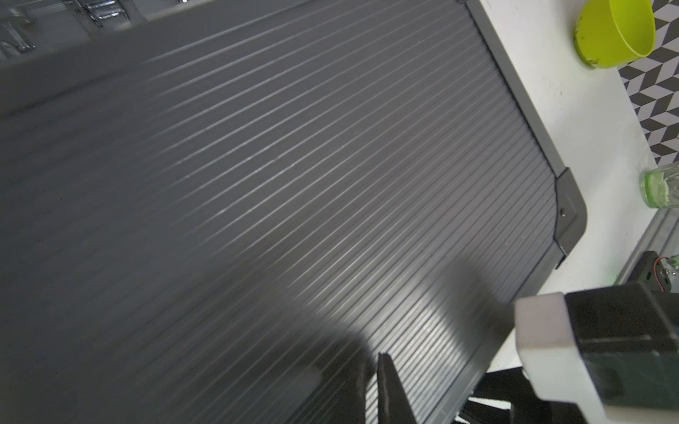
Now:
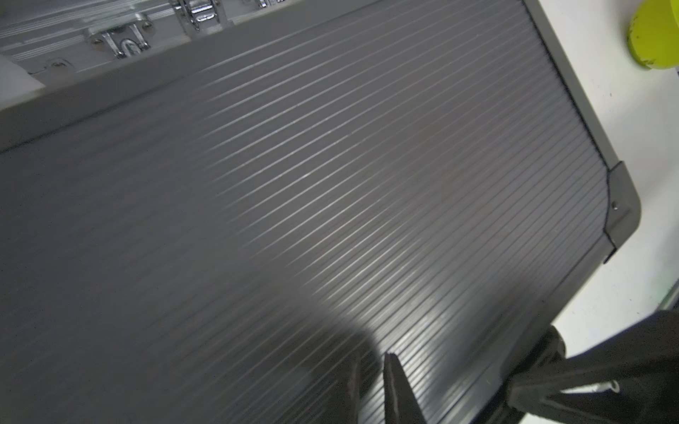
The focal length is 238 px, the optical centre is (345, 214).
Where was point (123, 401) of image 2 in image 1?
out of view
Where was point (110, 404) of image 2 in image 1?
out of view
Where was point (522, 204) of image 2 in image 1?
[481, 210]
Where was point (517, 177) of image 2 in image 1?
[474, 182]
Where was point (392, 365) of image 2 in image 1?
on the gripper
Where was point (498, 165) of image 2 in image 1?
[455, 171]
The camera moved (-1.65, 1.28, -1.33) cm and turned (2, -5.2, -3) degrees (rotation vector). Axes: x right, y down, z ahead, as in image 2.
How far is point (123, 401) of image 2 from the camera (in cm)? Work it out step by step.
Match in image 1: out of view, so can't triangulate
Depth ≈ 7.9 cm
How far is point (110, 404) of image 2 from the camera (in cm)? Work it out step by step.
Match in image 1: out of view, so can't triangulate
Depth ≈ 7.8 cm
